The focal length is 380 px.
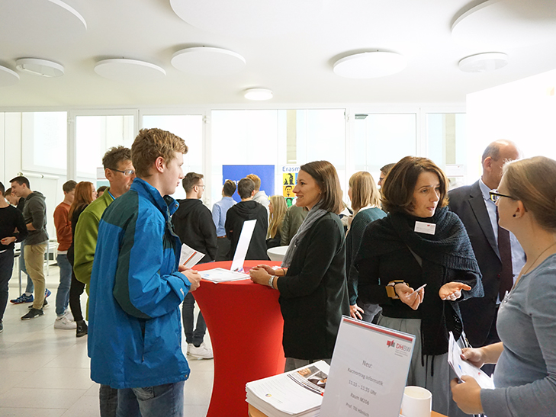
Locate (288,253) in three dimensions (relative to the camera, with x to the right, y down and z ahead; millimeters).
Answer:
(57, 242, 2036)

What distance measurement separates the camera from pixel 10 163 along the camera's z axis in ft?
26.6

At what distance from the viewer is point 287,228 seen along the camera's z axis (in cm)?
477

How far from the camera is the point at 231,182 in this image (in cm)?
486

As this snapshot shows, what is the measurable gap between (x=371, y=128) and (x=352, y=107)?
0.53 meters

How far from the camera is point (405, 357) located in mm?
822

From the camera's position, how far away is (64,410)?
8.87ft

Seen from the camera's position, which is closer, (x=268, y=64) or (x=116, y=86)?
(x=268, y=64)

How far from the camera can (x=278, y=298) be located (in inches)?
79.5

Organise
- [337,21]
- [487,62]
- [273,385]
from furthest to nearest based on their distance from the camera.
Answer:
[487,62]
[337,21]
[273,385]

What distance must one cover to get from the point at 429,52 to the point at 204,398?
14.6 feet

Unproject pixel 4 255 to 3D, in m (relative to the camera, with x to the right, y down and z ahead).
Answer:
(-3.16, 0.55, 4.35)

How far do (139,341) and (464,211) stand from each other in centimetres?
193

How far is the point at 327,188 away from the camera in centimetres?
193

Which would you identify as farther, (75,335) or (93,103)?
(93,103)

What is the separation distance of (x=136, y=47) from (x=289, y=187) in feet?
11.6

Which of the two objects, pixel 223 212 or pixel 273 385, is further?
pixel 223 212

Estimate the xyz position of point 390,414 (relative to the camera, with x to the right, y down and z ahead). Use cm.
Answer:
(24, 45, 83)

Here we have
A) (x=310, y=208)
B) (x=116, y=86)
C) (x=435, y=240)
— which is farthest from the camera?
(x=116, y=86)

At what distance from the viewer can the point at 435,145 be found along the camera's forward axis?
22.8ft

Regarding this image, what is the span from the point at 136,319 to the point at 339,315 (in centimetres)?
96

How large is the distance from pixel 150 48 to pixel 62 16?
1260 mm

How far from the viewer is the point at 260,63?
492 centimetres
